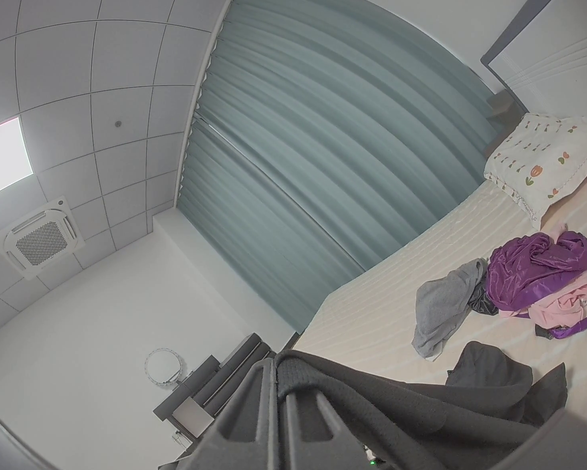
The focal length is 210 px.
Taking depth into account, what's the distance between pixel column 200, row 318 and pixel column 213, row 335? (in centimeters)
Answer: roughly 30.8 centimeters
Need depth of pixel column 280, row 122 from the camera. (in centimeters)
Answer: roughly 169.7 centimeters
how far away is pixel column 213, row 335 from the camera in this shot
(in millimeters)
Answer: roughly 2629 millimeters
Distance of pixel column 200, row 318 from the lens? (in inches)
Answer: roughly 105.5 inches
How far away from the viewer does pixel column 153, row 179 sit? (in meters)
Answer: roughly 2.361 meters
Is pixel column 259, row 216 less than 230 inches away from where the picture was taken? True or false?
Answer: true
